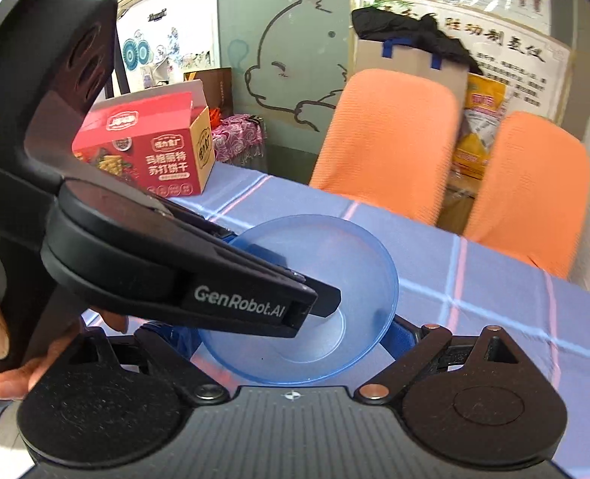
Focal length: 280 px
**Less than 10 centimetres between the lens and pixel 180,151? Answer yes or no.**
no

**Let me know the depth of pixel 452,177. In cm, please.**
~92.2 centimetres

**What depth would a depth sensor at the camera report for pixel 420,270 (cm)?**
~29.0 centimetres

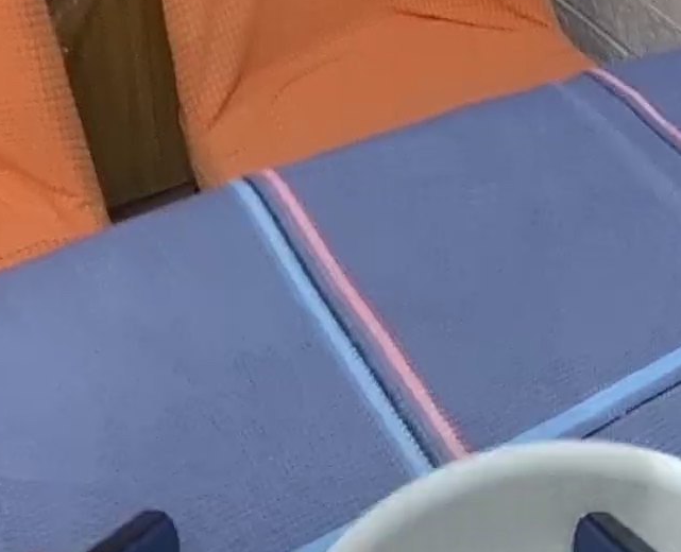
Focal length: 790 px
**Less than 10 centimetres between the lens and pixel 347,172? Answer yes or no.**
no

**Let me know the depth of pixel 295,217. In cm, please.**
~24.4 centimetres

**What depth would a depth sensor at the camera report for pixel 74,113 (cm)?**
~57.7 centimetres

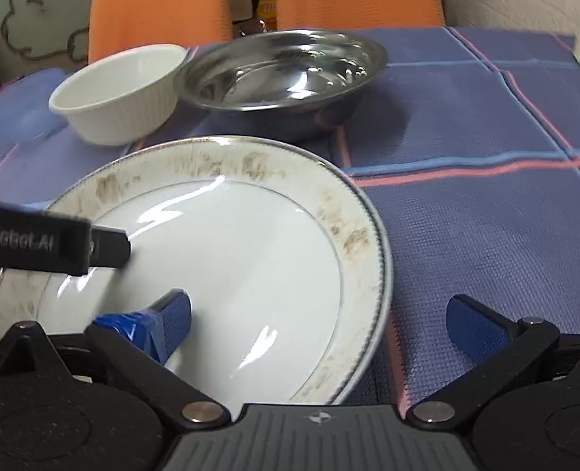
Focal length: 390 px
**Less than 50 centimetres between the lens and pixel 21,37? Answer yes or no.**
no

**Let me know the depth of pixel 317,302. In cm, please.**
~15.6 centimetres

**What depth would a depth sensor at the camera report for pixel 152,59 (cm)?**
~30.7 centimetres

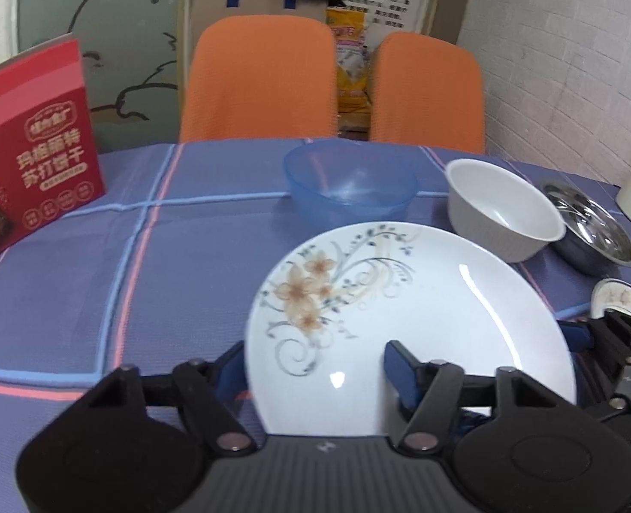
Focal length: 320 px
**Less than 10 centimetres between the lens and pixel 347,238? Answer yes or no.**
no

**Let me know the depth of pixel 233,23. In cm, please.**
~59.0 centimetres

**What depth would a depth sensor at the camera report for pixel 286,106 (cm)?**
~68.8 centimetres

